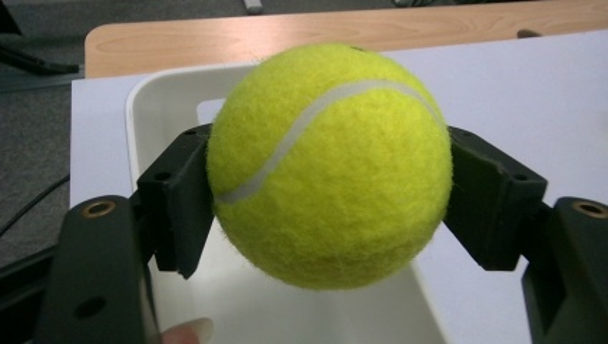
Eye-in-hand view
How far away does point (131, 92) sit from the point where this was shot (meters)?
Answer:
0.139
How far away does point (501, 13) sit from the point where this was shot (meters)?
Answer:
0.459
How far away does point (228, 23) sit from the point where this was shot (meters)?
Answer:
0.346
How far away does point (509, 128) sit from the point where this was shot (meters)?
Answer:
0.299
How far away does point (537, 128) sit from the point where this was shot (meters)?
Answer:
0.306
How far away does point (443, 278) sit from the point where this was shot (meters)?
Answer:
0.212
